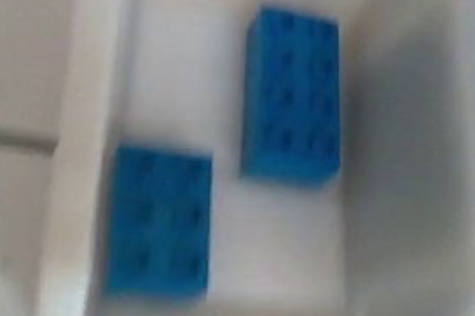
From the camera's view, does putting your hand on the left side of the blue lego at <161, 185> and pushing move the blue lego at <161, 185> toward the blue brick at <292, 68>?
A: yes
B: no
A
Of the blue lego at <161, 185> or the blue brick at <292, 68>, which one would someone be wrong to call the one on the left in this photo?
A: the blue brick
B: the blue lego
A
